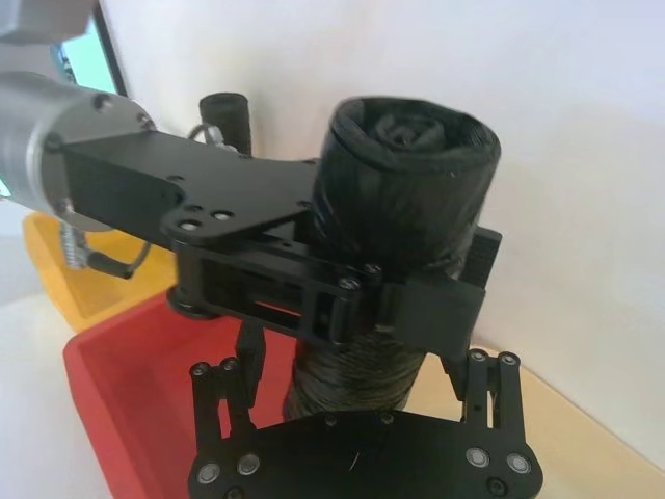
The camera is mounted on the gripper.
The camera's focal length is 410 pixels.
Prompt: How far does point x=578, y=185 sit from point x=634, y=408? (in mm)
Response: 145 millimeters

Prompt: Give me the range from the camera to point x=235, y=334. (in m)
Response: 0.396 meters

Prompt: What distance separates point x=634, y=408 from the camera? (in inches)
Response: 9.7 inches

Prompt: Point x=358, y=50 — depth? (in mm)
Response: 297 millimeters

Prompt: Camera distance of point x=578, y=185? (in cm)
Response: 21.7 centimeters

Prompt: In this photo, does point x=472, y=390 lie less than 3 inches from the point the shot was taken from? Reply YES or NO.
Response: NO

